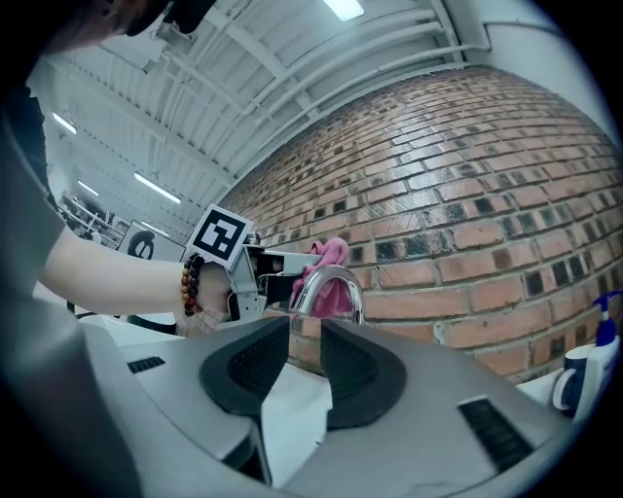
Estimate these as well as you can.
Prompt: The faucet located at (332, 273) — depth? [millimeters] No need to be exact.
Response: About 193mm

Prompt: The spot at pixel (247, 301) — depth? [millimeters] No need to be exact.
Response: About 174mm

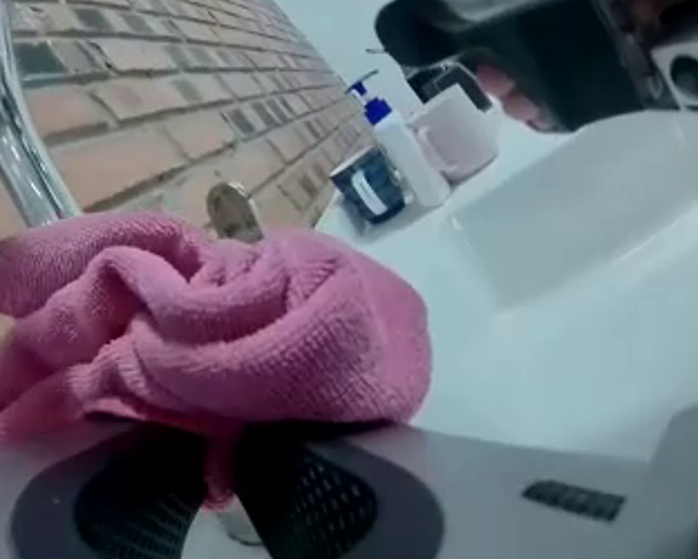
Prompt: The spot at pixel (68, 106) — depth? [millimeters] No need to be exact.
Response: About 176mm

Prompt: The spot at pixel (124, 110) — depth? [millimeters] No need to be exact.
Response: About 228mm

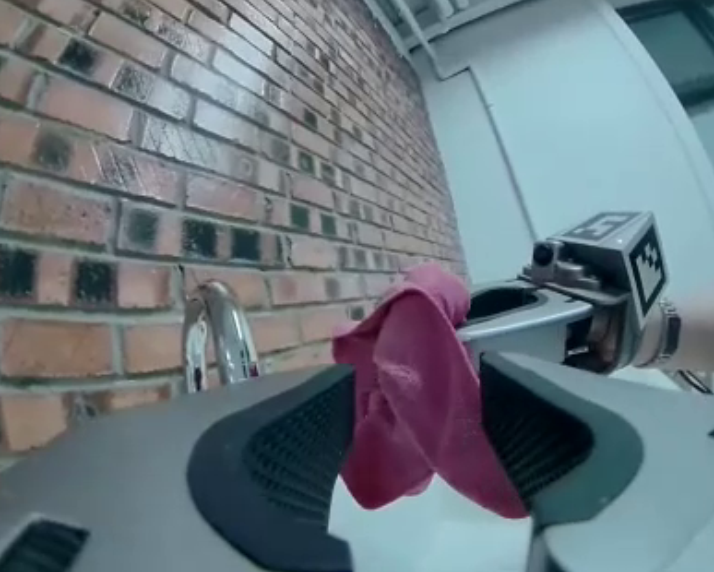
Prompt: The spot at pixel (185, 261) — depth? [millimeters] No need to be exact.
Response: About 321mm

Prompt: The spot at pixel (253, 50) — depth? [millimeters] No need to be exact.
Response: About 417mm

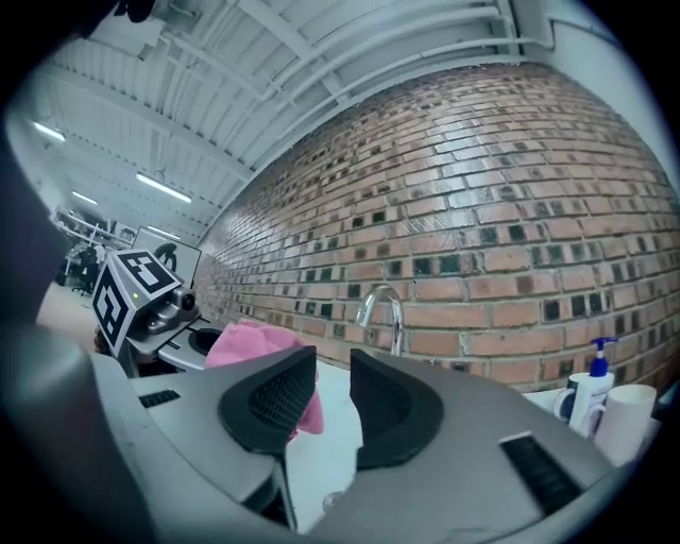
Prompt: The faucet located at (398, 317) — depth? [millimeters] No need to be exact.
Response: About 307mm

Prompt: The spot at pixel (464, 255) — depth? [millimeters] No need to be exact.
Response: About 327mm

